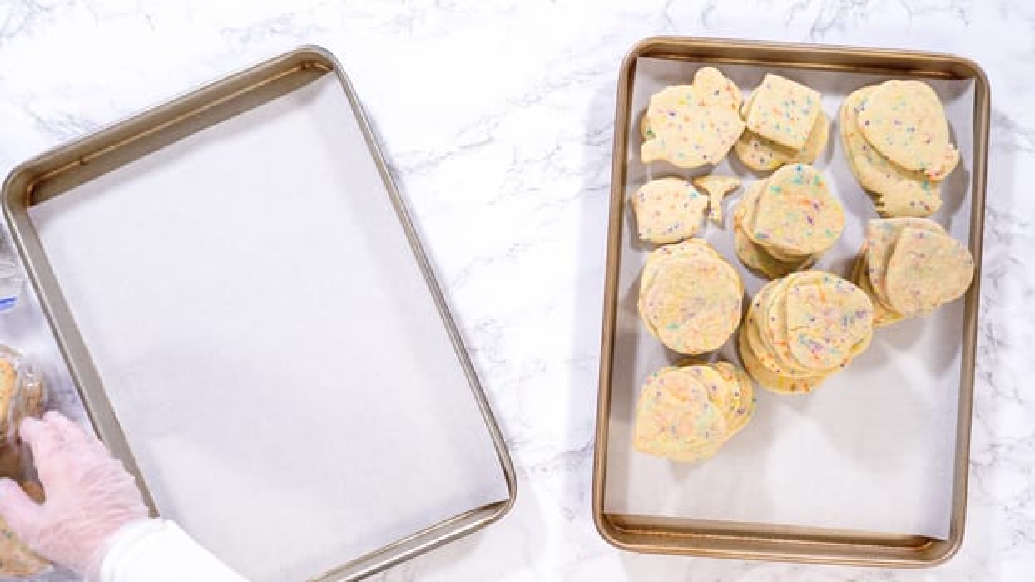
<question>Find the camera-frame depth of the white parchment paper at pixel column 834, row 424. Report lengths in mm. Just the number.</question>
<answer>1366</answer>
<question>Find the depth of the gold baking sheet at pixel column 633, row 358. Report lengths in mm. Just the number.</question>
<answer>1362</answer>
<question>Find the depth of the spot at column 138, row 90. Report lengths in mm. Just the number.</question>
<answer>1418</answer>
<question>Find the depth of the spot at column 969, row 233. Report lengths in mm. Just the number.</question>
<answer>1355</answer>
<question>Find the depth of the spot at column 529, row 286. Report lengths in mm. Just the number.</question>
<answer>1409</answer>
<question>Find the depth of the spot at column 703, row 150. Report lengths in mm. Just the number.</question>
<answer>1345</answer>
